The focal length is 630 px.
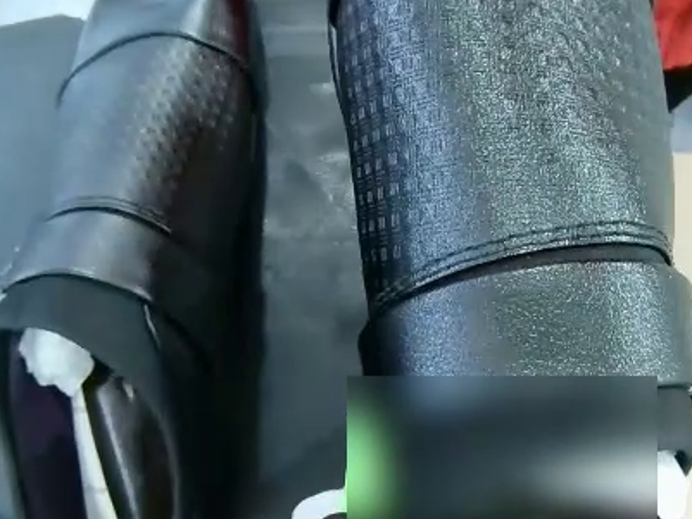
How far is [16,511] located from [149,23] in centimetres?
17.8

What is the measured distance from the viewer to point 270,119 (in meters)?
0.25

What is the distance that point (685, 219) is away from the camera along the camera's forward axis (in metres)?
0.32

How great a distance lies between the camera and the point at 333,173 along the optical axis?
246 mm

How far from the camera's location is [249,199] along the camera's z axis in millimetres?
235

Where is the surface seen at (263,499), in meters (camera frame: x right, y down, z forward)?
(-0.036, 0.101, 0.251)

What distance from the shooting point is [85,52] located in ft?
0.72

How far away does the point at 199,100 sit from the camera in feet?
0.67

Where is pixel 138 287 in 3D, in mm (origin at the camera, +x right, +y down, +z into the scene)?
(-56, 7, 164)

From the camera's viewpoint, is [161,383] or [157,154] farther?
[157,154]

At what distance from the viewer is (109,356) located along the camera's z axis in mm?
157

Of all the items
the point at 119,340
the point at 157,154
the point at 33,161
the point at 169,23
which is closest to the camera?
the point at 119,340

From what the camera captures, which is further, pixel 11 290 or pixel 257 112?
pixel 257 112

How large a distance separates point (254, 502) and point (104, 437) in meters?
0.07

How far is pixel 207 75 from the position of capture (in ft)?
0.68

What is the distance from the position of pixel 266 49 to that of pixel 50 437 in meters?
0.17

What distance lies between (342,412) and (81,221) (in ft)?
0.42

